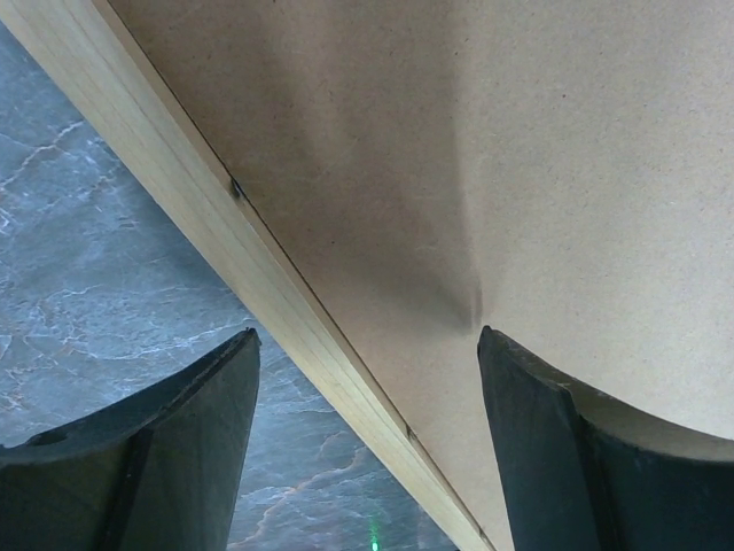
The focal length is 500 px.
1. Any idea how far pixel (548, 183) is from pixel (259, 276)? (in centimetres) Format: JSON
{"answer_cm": 7.7}
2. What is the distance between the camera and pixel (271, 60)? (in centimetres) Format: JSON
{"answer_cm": 9.8}
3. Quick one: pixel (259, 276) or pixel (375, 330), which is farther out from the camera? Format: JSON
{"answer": "pixel (375, 330)"}
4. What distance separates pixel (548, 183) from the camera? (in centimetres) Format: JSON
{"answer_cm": 12.2}
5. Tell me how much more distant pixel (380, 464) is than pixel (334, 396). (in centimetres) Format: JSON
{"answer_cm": 6.9}
